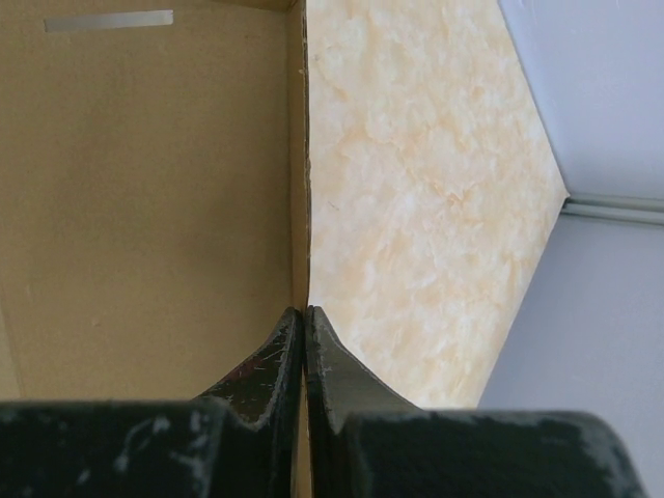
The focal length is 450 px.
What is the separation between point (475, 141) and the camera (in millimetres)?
447

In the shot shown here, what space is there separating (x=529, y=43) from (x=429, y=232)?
238 millimetres

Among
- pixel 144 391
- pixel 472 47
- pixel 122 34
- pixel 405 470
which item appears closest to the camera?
pixel 405 470

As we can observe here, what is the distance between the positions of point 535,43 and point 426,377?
366 millimetres

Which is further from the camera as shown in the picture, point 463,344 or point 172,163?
point 463,344

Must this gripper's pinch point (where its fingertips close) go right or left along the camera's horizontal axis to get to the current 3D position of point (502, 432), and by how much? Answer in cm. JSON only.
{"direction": "right", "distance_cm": 2.1}

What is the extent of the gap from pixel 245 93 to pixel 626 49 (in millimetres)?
430

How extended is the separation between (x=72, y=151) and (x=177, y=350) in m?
0.092

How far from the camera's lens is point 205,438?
3.2cm

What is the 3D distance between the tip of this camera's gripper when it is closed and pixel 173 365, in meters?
0.082

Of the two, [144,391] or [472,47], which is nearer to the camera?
[144,391]

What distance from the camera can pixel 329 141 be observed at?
1.031 feet

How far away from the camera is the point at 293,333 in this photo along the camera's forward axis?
0.376 ft

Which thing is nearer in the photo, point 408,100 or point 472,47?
point 408,100

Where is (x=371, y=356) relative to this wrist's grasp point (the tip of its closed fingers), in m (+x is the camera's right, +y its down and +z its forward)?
(0.044, 0.072, 0.245)

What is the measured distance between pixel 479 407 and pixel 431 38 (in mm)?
438

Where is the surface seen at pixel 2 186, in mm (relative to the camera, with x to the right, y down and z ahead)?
(-131, -25, 172)

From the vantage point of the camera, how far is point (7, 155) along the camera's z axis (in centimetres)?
16.9

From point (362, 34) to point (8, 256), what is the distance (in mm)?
259

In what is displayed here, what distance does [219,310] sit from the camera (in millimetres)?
189

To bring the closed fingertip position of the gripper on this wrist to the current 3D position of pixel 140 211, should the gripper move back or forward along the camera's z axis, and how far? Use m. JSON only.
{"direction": "forward", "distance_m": 0.031}

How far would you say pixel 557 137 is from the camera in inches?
22.55

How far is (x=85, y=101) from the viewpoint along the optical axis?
0.166 meters

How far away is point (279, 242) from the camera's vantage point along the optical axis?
183 millimetres

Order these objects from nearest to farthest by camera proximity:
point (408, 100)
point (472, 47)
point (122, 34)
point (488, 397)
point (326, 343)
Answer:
point (326, 343) < point (122, 34) < point (408, 100) < point (472, 47) < point (488, 397)

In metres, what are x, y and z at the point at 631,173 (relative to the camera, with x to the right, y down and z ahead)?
(0.382, -0.096, 0.581)

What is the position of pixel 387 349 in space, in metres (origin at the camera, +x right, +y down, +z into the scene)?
(0.050, 0.091, 0.408)
